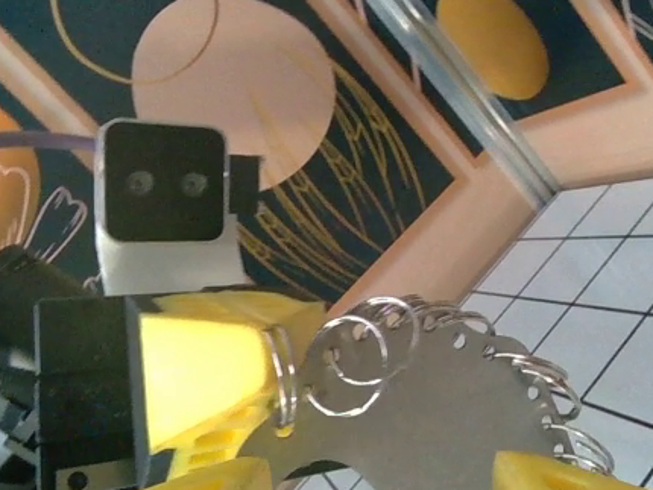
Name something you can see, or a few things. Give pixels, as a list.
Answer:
- keyring [357, 354]

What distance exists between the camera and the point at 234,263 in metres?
0.221

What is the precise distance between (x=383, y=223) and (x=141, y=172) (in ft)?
2.075

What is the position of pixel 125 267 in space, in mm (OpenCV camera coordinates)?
(-68, 8, 208)

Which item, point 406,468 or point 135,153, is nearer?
point 406,468

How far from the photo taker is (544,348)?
57.6cm

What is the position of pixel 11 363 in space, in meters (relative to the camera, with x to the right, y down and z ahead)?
(-0.128, 0.049, 0.252)

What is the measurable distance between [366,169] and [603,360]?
1.384 feet

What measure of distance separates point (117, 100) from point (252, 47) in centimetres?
17.9

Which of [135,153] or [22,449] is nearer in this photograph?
[135,153]

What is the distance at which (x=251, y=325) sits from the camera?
0.138 meters

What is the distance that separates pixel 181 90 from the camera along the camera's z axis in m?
0.755

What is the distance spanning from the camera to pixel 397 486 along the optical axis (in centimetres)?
13.0

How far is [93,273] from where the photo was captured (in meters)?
0.723

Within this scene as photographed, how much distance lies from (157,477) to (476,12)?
0.720 m

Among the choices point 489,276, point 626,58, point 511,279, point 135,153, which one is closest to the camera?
point 135,153

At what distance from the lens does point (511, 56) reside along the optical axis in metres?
0.749

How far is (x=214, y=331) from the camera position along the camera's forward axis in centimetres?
14.0
